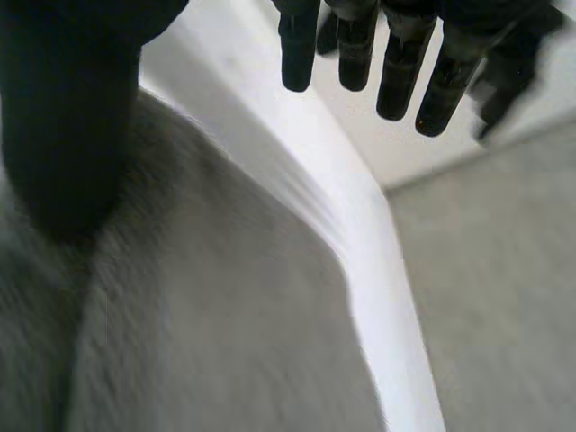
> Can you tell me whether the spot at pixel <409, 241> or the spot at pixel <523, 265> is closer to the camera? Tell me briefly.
the spot at pixel <523, 265>
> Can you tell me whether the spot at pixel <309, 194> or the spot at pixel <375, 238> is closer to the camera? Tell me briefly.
the spot at pixel <309, 194>
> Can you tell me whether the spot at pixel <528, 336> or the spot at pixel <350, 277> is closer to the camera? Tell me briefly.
the spot at pixel <350, 277>
